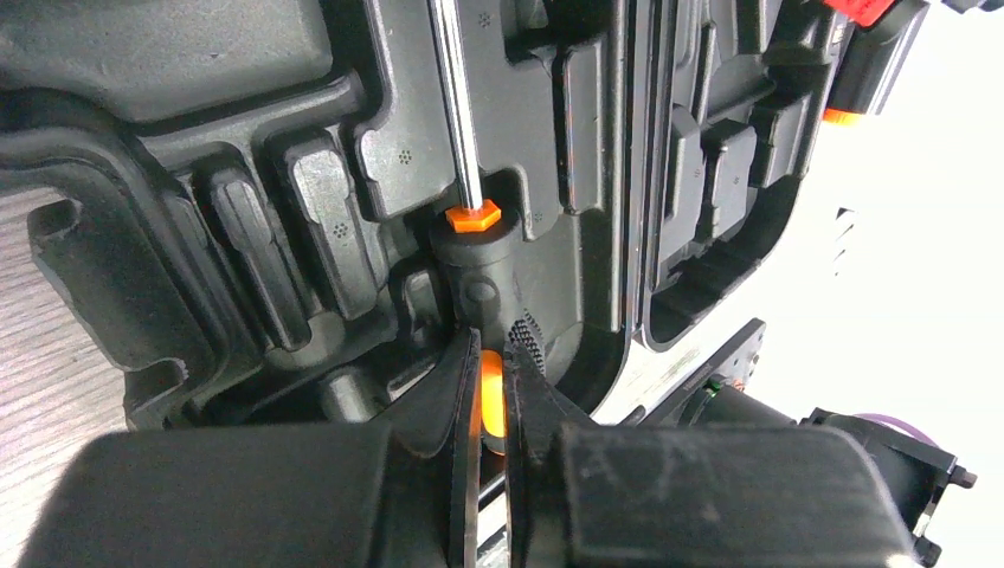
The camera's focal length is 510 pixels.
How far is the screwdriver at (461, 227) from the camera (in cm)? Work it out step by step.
Actual size: about 2.3 cm
Endpoints: (429, 236), (516, 213)
Size in pixels = sqrt((516 - 429)^2 + (236 - 213)^2) = 90 px
Depth = focal length * actual size / size in pixels = 510 * 2.3 / 90 = 13.0 cm
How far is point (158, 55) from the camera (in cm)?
8.6
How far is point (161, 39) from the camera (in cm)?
8.6
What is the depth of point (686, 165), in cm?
19.6
